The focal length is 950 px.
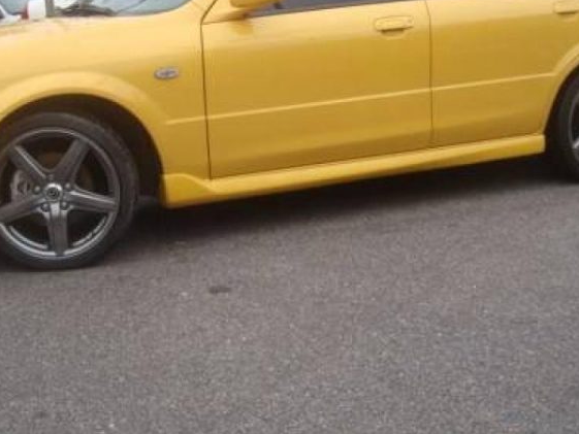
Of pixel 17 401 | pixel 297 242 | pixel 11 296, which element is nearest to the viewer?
pixel 17 401

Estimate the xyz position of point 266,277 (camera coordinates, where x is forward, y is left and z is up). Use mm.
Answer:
(3830, 92, -244)

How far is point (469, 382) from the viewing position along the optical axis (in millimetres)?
2873

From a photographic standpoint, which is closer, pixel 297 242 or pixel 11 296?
pixel 11 296

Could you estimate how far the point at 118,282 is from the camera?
381cm

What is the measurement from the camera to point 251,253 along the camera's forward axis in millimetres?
4173

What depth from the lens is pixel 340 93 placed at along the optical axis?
444 cm

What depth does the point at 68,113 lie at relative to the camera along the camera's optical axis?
3.94 metres

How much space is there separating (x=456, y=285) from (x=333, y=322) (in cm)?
63

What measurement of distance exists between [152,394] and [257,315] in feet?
2.27

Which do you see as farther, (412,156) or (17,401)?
(412,156)

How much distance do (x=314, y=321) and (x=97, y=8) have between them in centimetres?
213

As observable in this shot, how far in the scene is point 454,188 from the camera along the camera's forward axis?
5320 millimetres

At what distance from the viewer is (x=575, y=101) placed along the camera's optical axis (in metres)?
5.16

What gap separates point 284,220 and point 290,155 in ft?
1.44

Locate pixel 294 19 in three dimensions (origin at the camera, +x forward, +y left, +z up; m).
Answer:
(4.34, -0.02, 0.91)

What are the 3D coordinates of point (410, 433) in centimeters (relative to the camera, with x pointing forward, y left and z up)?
(258, -32, -57)

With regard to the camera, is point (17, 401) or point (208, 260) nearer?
point (17, 401)

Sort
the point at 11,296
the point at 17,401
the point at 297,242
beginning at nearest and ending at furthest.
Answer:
the point at 17,401 < the point at 11,296 < the point at 297,242

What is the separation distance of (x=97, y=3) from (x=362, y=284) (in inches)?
82.1

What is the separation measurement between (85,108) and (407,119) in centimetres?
158

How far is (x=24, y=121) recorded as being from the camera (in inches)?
151

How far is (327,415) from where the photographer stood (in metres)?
2.67
